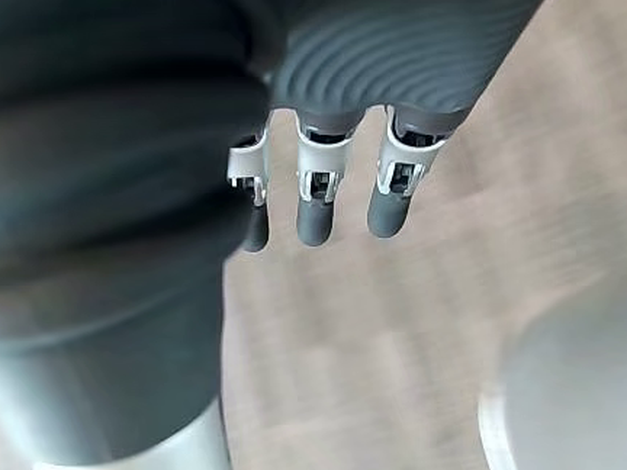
> depth of the surface at 99,264
I'd say 49 millimetres.
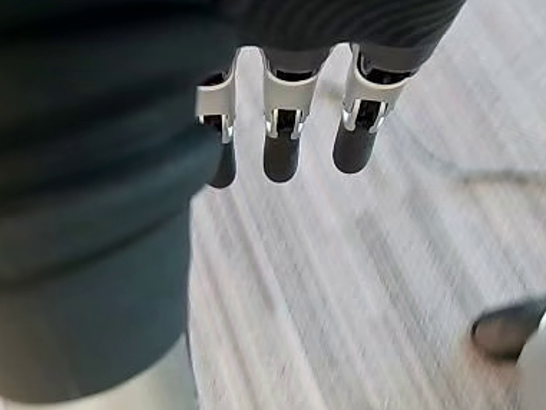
> depth of the surface at 245,336
I'd say 621 millimetres.
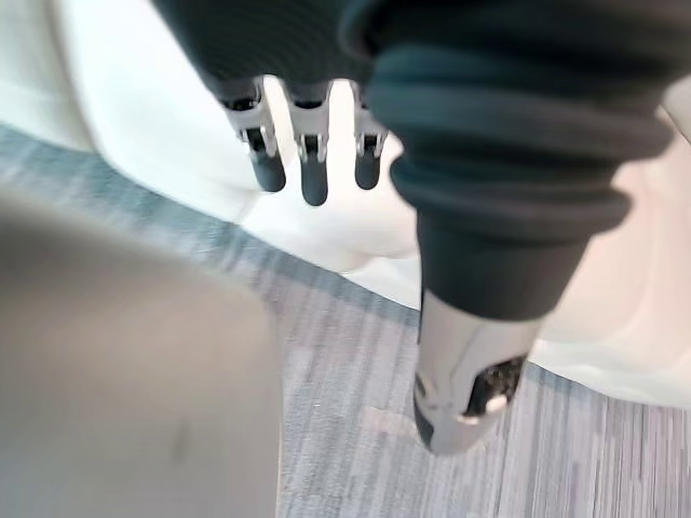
> depth of the surface at 332,485
I'd say 639 millimetres.
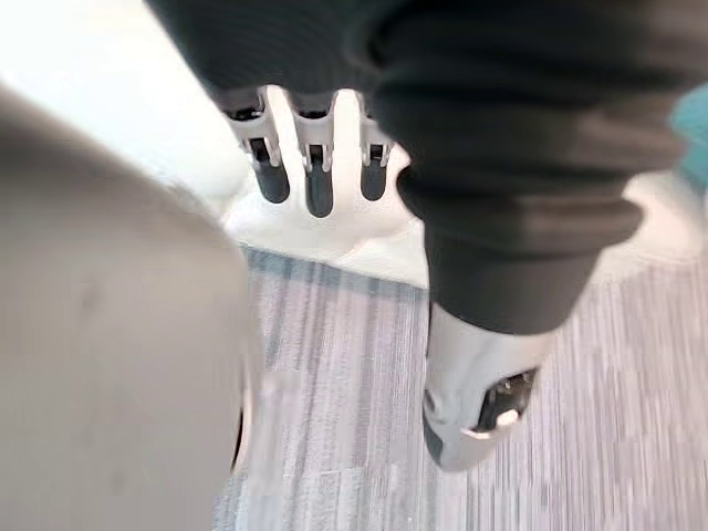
> depth of the surface at 368,459
I'd say 662 millimetres.
